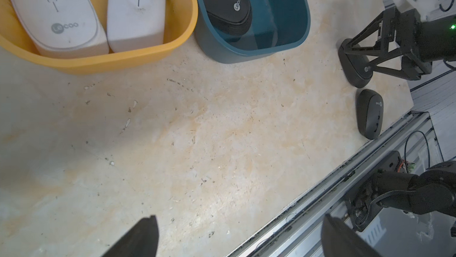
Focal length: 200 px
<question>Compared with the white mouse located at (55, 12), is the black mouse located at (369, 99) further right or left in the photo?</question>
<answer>right</answer>
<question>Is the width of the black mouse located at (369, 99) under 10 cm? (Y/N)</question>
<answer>Y</answer>
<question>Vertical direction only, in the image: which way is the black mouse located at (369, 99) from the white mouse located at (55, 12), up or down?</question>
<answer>down</answer>
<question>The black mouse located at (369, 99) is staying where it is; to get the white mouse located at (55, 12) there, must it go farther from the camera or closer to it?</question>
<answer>farther</answer>
